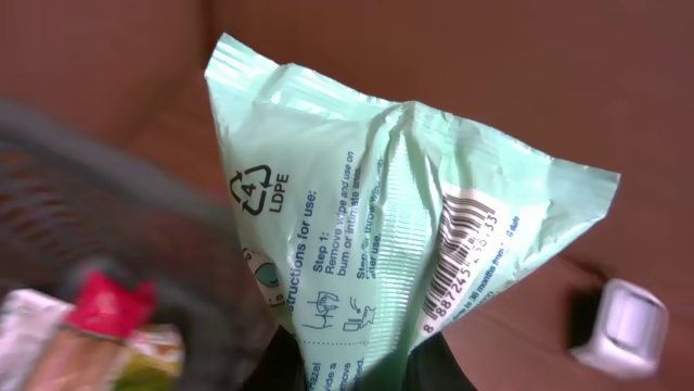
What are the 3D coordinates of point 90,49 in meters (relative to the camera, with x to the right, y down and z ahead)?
(-0.318, -0.181, 0.429)

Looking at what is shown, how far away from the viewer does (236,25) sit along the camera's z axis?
22.46 inches

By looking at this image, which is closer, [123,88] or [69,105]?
[69,105]

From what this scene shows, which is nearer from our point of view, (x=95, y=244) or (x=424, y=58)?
(x=95, y=244)

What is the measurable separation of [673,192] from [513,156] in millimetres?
535

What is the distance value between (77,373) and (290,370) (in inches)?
16.13

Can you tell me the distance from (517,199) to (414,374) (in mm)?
42

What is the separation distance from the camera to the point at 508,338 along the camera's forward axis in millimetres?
557

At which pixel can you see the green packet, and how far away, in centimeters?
[369, 206], 6.9 centimeters

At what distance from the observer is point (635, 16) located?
32.9cm

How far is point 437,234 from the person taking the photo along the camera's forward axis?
72mm

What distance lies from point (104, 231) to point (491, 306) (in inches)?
21.70

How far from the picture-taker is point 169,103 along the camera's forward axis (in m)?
0.581

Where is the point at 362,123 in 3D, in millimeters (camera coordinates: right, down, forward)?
(3, -16, 76)

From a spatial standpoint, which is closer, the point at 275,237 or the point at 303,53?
the point at 275,237

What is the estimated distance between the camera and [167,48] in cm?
55.0

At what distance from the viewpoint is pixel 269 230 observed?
0.221ft

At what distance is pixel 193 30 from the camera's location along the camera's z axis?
0.589 m
